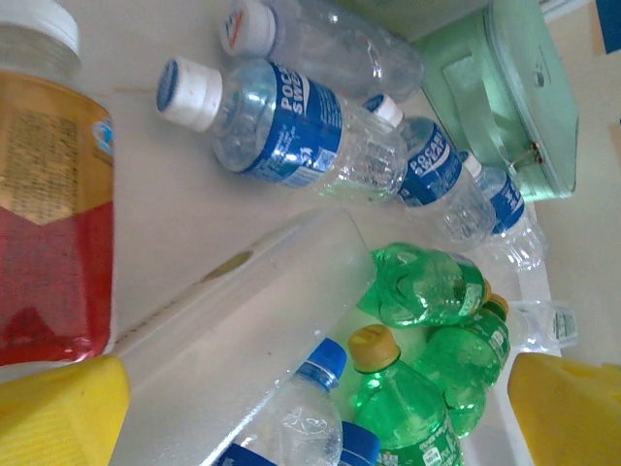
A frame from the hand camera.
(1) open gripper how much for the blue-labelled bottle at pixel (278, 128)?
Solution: 5.8 centimetres
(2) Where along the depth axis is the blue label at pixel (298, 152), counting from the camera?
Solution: Close to 19.8 centimetres.
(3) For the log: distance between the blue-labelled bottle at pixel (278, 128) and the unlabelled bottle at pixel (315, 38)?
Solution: They're about 9.0 centimetres apart.
